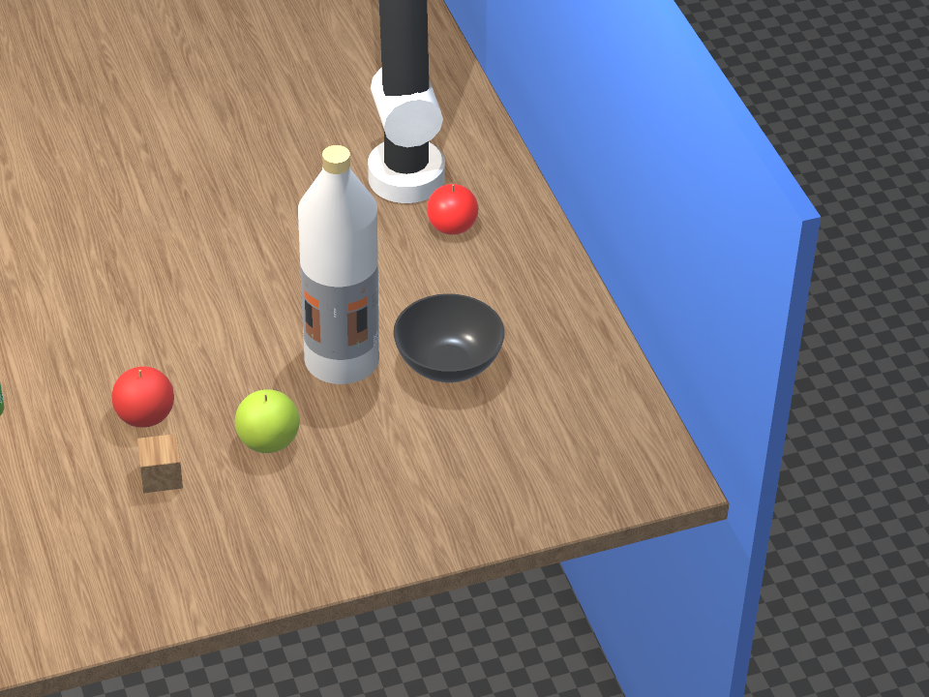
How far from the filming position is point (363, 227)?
261.9 centimetres

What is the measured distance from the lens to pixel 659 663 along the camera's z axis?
314.7 centimetres

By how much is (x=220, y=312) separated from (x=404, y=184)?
297 mm

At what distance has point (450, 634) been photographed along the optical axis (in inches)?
134.14

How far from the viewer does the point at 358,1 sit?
130.04 inches

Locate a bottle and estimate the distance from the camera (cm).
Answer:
(339, 273), 265.1 cm

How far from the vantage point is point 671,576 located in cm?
301.7

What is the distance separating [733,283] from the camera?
2581mm

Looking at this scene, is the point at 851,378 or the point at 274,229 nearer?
the point at 274,229

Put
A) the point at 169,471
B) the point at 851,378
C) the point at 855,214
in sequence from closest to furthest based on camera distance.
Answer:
the point at 169,471 → the point at 851,378 → the point at 855,214

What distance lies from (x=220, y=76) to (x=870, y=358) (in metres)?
1.227

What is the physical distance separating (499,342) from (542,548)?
0.938 feet

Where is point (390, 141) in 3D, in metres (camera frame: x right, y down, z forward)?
(-0.092, -0.257, 2.963)

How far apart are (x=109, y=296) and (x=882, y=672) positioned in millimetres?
1246

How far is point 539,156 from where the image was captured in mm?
3155

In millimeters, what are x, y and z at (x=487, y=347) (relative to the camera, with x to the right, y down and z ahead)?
(27, -2, 2799)

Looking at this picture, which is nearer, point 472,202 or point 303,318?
point 303,318

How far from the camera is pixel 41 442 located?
106.30 inches
